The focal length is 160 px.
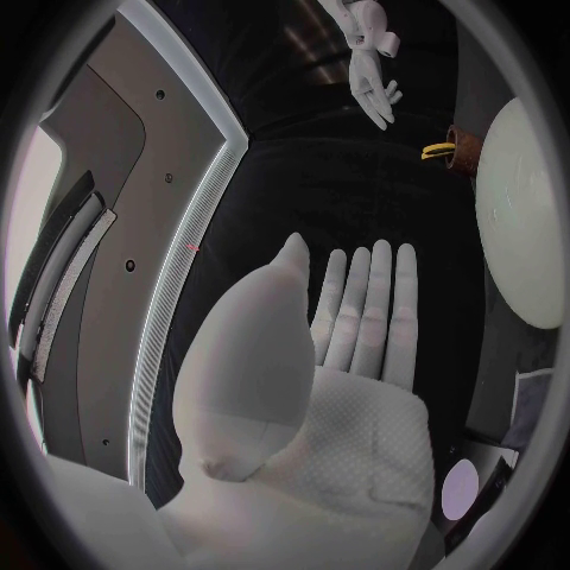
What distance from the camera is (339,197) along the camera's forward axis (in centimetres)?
74.2

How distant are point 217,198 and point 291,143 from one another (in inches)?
28.76

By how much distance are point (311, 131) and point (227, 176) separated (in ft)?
2.612

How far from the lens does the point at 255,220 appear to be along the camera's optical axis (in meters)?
0.986

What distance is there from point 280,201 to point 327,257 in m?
0.449

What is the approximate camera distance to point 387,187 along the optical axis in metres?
0.630

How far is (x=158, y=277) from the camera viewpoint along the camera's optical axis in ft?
3.509

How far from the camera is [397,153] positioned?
25.24 inches

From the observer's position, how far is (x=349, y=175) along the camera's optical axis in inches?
29.57

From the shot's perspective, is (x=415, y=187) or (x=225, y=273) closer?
(x=415, y=187)

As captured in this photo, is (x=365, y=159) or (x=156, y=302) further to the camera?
(x=156, y=302)

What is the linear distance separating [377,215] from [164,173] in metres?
1.414

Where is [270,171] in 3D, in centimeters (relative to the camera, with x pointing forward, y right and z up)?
(107.4, -11.8, 67.6)

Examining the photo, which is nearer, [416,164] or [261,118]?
[416,164]

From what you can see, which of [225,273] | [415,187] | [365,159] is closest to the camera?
[415,187]

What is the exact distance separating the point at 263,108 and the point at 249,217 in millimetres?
830

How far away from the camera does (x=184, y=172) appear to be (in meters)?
1.015

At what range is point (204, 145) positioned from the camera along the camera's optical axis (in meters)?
1.057

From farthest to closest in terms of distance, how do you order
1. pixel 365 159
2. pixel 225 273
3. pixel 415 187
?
pixel 225 273
pixel 365 159
pixel 415 187

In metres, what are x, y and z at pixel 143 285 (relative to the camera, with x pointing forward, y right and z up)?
(0.977, -1.132, 0.001)

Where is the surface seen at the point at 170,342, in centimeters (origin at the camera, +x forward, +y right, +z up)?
(108.8, -94.9, -37.3)

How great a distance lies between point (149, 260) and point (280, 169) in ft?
3.765

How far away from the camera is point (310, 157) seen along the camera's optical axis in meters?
0.927
